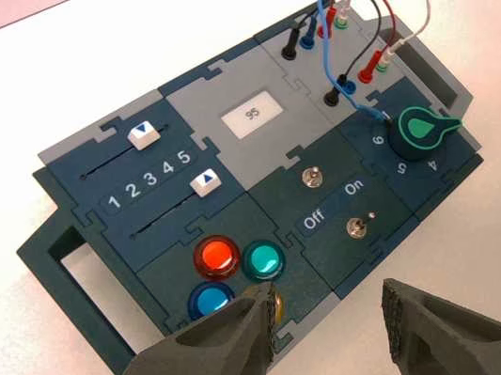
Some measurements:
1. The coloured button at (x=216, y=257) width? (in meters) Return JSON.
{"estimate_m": 0.031}
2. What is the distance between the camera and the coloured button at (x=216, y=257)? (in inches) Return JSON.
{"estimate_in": 11.0}
